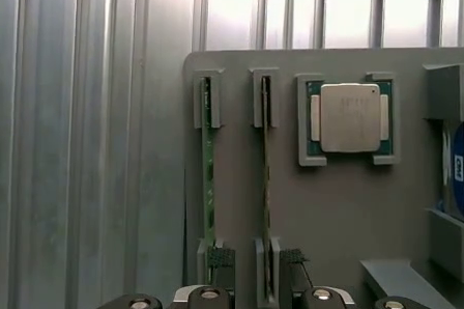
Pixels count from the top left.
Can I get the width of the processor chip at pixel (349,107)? 3.8cm
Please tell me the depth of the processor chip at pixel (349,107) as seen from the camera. 25.4cm
